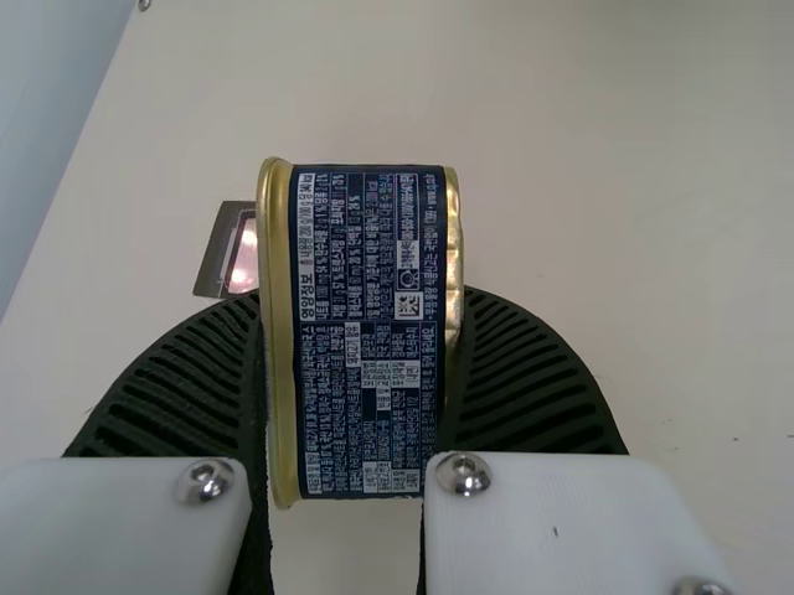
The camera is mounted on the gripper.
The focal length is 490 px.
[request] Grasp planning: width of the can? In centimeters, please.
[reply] About 4.5 cm.
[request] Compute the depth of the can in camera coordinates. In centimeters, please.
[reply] About 11.1 cm.
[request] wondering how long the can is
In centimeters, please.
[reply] About 8.0 cm.
